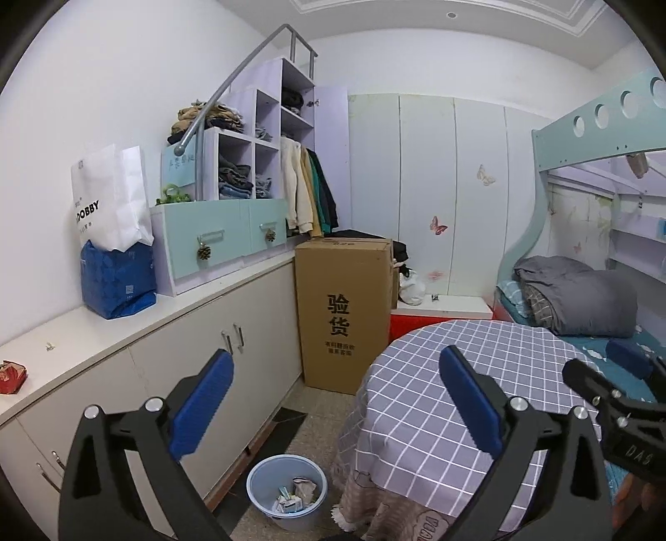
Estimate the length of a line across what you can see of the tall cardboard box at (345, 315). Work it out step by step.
Physical span ≈ 45.8 cm
Endpoints: (299, 318), (389, 314)
Span in pixels = √((389 − 299)² + (318 − 314)²) = 90 px
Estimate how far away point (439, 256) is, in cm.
168.9
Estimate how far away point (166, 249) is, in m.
0.660
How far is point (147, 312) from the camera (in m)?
0.576
